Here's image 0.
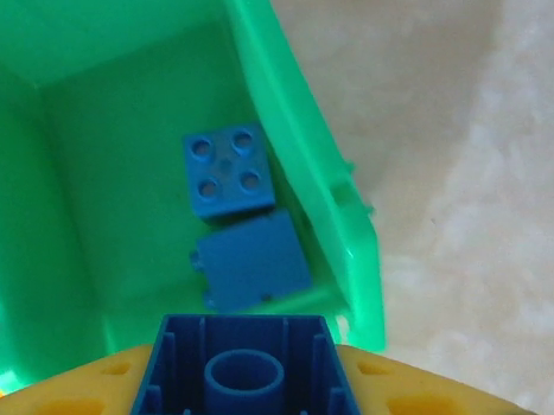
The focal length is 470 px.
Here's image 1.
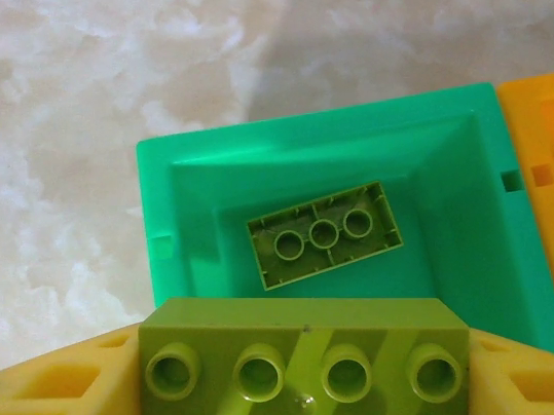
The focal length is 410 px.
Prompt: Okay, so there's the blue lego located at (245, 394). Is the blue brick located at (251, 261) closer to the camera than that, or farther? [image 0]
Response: farther

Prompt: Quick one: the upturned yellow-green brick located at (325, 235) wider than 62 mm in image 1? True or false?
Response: false

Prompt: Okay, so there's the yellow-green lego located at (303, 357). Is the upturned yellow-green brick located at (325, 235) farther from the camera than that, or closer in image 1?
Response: farther

